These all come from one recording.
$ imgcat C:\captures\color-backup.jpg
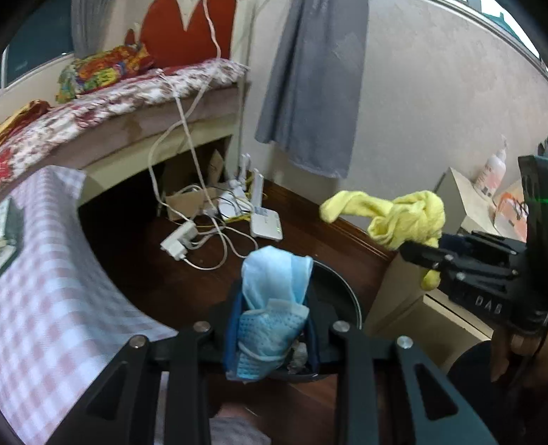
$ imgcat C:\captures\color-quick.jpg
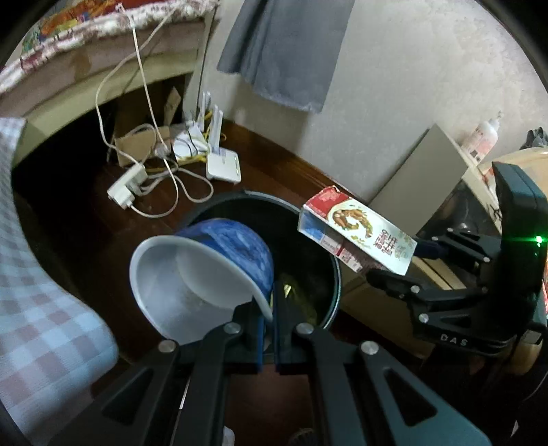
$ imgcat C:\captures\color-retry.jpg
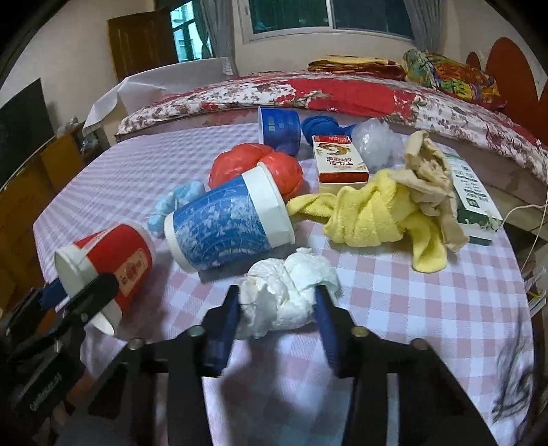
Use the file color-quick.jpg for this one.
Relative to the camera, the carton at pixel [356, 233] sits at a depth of 16.7 cm.
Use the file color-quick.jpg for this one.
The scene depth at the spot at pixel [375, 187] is 62.3 cm.
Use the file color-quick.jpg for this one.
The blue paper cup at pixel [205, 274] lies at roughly 14.0 cm from the camera.
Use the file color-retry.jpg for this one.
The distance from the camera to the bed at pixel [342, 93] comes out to 37.8 cm.
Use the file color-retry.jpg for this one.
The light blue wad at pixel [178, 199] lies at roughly 20.8 cm from the camera.
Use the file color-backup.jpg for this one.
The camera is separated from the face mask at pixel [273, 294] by 10.1 cm.
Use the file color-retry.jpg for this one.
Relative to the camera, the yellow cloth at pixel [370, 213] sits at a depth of 13.3 cm.
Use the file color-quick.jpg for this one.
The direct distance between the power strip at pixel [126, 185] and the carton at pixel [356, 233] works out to 58.9 cm.
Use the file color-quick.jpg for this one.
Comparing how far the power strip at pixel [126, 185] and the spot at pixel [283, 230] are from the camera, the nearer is the spot at pixel [283, 230].
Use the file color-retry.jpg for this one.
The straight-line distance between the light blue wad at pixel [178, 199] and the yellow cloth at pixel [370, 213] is 18.7 cm.
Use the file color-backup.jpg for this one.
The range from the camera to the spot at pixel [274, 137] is 63.3 cm.
